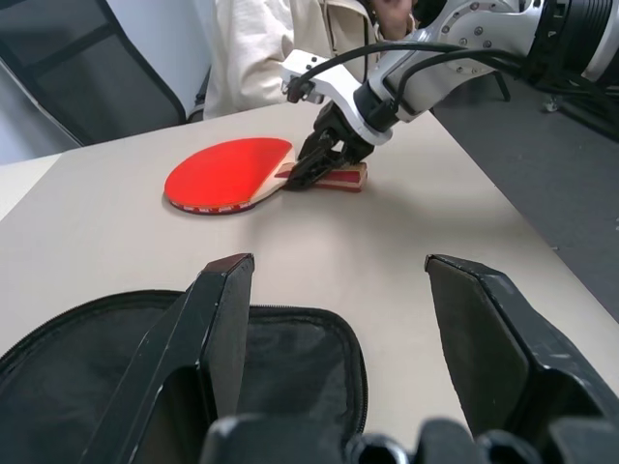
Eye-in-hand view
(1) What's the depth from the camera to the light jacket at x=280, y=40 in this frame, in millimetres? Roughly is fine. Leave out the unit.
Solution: 691
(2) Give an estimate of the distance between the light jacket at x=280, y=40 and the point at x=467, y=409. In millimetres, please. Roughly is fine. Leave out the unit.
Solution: 732
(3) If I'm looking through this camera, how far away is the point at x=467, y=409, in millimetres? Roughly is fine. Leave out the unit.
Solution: 77
